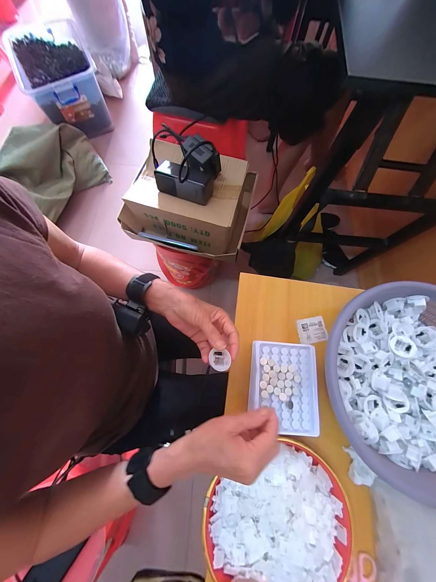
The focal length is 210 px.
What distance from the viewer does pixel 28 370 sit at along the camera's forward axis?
181 mm

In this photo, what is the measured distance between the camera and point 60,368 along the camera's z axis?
20.8 centimetres

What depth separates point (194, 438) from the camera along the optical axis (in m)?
0.256

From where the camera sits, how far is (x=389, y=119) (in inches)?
15.36

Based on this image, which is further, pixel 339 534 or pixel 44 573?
pixel 44 573

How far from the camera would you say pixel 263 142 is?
1220 mm

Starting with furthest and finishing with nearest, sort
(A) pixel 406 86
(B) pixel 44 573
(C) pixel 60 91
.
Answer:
(C) pixel 60 91, (B) pixel 44 573, (A) pixel 406 86

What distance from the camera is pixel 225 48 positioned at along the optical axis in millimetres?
466

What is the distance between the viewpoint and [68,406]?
0.702ft

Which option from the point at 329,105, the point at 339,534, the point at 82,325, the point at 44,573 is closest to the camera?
the point at 82,325

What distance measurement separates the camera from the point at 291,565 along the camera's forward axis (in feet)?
0.971

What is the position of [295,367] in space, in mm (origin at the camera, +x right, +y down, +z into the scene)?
(124, 122, 344)

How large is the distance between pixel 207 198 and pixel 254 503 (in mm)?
558

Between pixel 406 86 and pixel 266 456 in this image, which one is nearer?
pixel 266 456

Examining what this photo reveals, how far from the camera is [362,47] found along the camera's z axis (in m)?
0.509

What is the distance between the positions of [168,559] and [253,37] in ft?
4.947

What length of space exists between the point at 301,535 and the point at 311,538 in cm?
1.8

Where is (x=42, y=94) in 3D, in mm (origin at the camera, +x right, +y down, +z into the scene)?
(-709, -793, 869)

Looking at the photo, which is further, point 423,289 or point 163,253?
point 163,253

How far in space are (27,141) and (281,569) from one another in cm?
150.4

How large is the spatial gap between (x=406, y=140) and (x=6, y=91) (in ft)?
6.057

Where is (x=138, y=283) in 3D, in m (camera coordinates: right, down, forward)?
(-0.122, -0.011, 0.331)

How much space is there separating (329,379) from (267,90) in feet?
2.458
